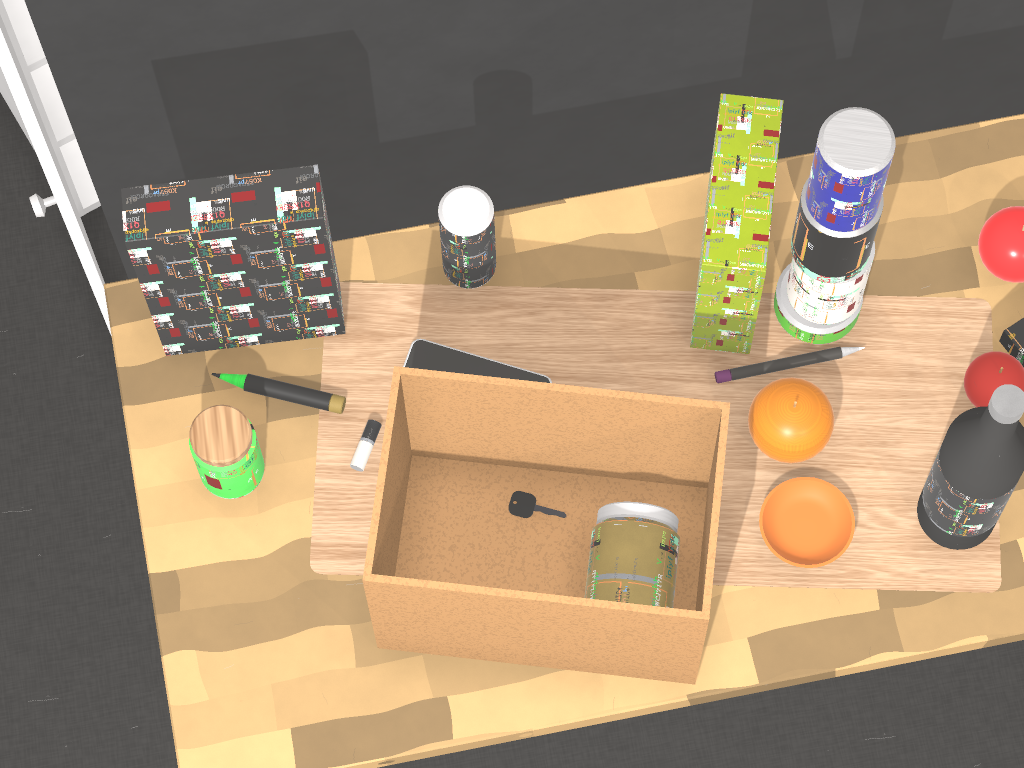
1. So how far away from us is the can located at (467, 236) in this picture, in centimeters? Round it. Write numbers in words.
Two hundred forty-six centimetres
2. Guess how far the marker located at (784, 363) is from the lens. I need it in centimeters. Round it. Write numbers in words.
Two hundred fifty-four centimetres
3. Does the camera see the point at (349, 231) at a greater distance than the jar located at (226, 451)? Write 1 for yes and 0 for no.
1
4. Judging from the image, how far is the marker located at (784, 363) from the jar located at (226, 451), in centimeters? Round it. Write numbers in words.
Fifty-five centimetres
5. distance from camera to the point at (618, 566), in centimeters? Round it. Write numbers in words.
Two hundred thirty-nine centimetres
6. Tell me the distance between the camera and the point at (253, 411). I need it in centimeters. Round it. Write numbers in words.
Two hundred fifty-four centimetres
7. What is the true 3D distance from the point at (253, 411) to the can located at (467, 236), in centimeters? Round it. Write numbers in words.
Twenty-eight centimetres
